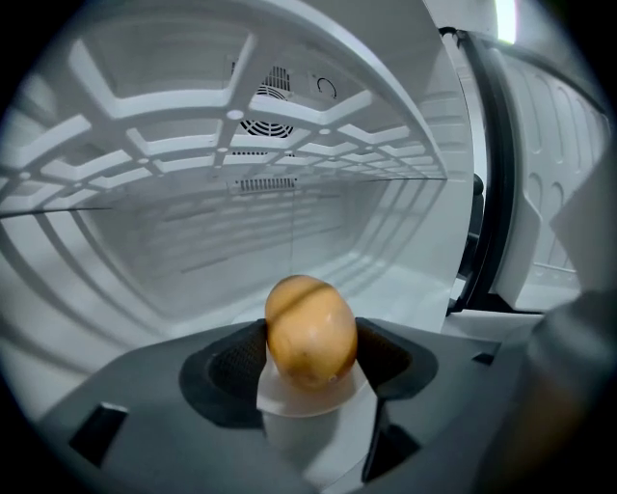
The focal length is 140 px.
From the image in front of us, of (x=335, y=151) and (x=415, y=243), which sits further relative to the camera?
(x=415, y=243)

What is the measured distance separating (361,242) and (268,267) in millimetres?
193

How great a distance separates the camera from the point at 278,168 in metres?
0.112

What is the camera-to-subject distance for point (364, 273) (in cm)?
24.3

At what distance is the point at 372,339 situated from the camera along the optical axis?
66mm

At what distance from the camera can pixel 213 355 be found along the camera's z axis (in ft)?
0.137

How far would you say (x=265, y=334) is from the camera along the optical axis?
0.082 metres

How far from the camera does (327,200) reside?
0.243 m

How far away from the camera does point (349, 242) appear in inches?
11.85

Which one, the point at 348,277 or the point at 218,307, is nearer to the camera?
the point at 218,307

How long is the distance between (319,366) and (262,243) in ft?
0.521

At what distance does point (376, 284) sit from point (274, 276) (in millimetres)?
158

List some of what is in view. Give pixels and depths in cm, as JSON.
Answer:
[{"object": "open white fridge", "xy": [289, 231], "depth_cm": 21.2}]

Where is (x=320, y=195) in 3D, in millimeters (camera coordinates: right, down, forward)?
(17, -86, 232)

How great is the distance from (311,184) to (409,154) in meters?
0.157

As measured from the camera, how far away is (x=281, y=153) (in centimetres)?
7.6

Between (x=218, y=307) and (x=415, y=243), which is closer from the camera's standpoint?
(x=218, y=307)

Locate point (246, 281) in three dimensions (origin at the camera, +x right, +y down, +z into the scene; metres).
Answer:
(-0.086, 0.046, 0.185)
